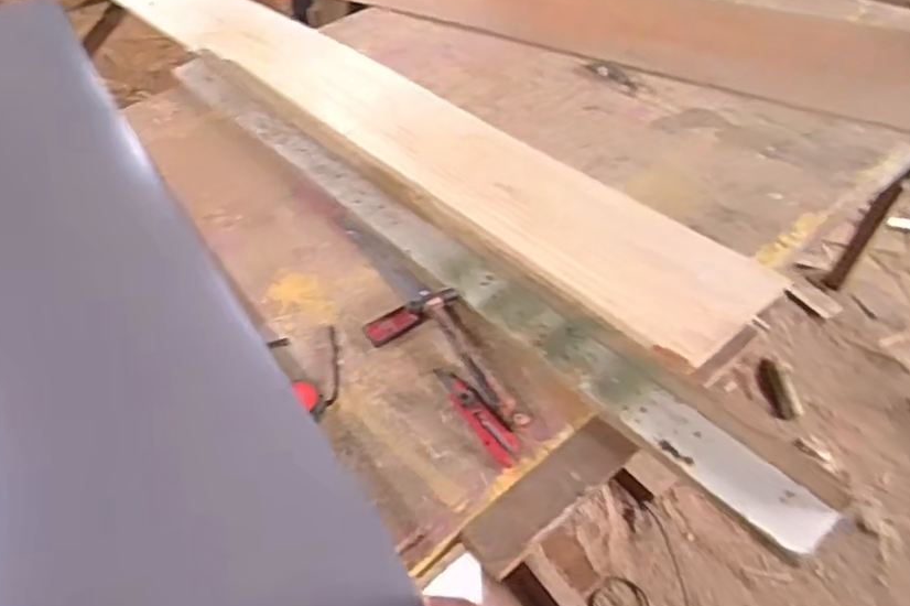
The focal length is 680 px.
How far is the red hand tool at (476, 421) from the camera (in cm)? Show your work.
Edge pixels: (435, 370), (515, 461)
Actual size across the line of sight ≈ 15.4 cm
Size in pixels = √((515 - 435)² + (461 - 370)²) = 121 px
Distance = focal length · actual size / size in pixels = 680 · 15.4 / 121 = 86.5 cm
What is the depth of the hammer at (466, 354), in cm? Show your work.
Edge pixels: (367, 323), (530, 420)
Actual size across the line of sight ≈ 25.6 cm
Size in pixels = √((530 - 367)² + (420 - 323)²) = 190 px
Distance = focal length · actual size / size in pixels = 680 · 25.6 / 190 = 91.6 cm
